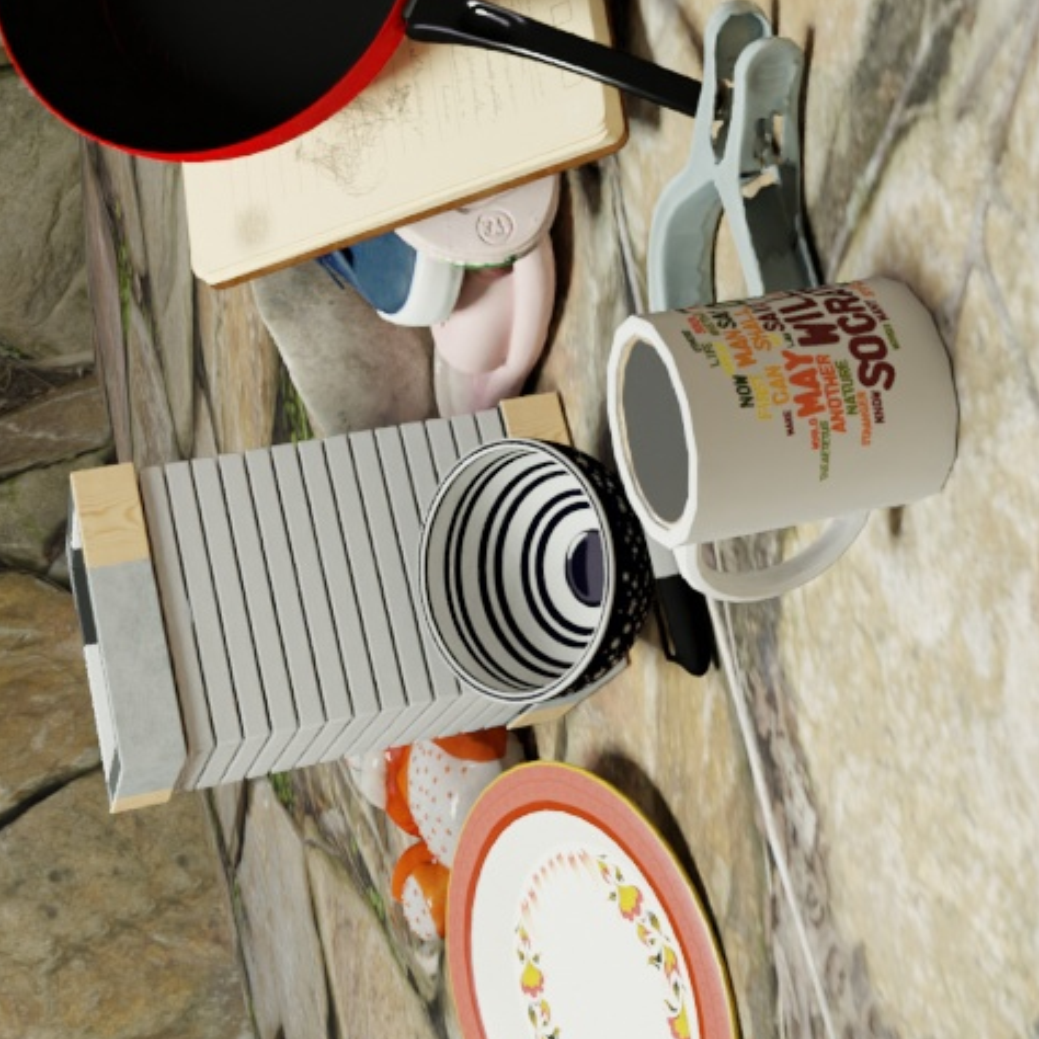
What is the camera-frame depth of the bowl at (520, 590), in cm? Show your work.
Edge pixels: (533, 439), (533, 708)
Actual span across the view ≈ 12.5 cm
Span in pixels = 708 - 439 = 269 px
Focal length ≈ 2010 px
Depth = focal length * actual span / span in pixels = 2010 * 12.5 / 269 = 93.4 cm
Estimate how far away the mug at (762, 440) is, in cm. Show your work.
Edge pixels: (611, 433), (959, 433)
Actual span across the view ≈ 11.4 cm
Span in pixels = 959 - 611 = 348 px
Depth = focal length * actual span / span in pixels = 2010 * 11.4 / 348 = 65.8 cm
